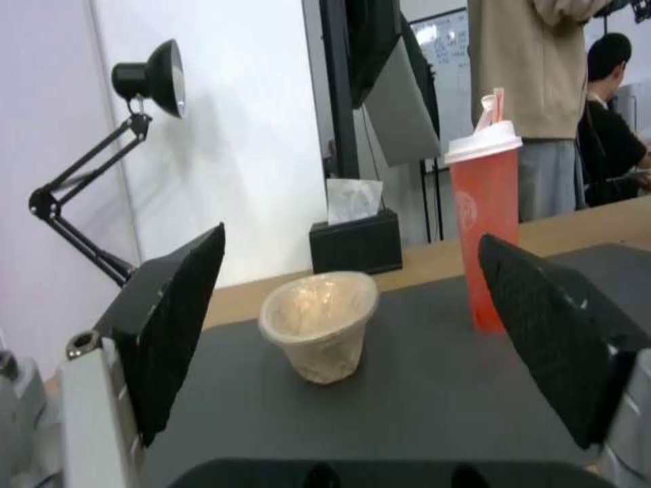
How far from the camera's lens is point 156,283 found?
0.09m

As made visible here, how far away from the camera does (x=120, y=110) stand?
860 mm

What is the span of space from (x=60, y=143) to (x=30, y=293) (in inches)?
12.70

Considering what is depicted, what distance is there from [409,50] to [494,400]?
166.6 cm

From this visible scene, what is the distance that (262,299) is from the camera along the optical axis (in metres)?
0.74

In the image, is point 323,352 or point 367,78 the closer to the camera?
point 323,352

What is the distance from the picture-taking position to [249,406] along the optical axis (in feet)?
1.28

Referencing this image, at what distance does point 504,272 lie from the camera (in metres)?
0.11

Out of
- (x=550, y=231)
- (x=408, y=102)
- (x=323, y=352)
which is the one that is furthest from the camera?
(x=408, y=102)

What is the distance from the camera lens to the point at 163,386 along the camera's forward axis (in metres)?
0.09

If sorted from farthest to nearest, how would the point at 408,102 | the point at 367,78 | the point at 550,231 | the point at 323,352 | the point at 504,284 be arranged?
the point at 408,102, the point at 367,78, the point at 550,231, the point at 323,352, the point at 504,284

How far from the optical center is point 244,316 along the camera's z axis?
2.178 ft

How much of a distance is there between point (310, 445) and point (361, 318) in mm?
106

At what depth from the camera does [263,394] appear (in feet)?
1.33

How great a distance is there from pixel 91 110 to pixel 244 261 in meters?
0.48

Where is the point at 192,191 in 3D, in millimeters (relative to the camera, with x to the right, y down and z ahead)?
(-356, -109, 887)

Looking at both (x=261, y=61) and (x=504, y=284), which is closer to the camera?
(x=504, y=284)

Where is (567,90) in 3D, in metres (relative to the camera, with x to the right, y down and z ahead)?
(0.818, -0.391, 1.094)

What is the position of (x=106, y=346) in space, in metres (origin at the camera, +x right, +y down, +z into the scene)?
(-0.049, 0.017, 0.073)

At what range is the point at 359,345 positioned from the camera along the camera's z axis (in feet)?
1.27

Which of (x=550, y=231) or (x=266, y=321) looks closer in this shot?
(x=266, y=321)

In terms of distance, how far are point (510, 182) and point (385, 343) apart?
217 millimetres

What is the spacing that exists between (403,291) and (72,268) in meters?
0.87
